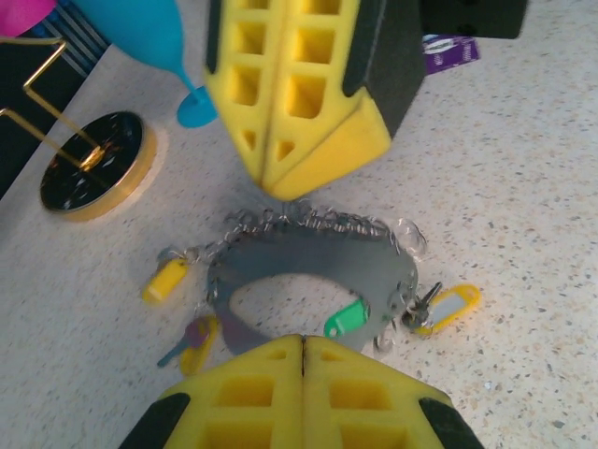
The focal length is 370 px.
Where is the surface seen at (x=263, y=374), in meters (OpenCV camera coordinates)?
(-0.007, 0.030, 0.072)

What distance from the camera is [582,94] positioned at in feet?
0.921

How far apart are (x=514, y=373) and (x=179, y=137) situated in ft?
1.294

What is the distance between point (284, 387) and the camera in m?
0.067

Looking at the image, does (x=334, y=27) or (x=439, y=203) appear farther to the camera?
(x=439, y=203)

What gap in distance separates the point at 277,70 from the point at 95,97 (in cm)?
57.9

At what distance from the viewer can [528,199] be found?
25.5 centimetres

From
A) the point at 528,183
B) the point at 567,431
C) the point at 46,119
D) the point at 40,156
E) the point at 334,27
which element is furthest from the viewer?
the point at 46,119

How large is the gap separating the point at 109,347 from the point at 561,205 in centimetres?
37.1

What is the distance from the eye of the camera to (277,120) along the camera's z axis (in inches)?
3.72

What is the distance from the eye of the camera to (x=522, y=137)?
0.281m

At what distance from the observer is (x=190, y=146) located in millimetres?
416

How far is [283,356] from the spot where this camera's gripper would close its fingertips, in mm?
15

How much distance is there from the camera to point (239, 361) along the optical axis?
3.00 inches

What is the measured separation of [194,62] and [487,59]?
0.373 meters

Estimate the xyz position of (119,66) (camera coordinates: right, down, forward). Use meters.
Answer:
(-0.290, -0.253, 0.581)

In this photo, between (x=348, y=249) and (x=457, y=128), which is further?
(x=457, y=128)

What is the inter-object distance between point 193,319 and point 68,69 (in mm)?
524

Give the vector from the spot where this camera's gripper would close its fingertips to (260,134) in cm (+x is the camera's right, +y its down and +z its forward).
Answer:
(-1.2, -5.8, 0.5)

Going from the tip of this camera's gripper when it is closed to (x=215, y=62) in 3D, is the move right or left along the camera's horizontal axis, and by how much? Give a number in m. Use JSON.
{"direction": "left", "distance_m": 0.025}

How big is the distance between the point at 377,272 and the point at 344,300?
3.1cm

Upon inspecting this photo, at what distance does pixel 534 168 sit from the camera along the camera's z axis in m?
0.265

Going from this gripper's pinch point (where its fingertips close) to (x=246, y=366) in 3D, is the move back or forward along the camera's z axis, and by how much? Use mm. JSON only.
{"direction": "back", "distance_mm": 19}

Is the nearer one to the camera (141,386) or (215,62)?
(215,62)

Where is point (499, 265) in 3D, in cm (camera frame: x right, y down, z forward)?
(13.3, 2.7, 24.0)

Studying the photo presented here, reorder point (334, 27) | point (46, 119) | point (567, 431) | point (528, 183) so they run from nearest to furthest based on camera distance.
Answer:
point (334, 27) < point (567, 431) < point (528, 183) < point (46, 119)

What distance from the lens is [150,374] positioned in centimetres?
28.8
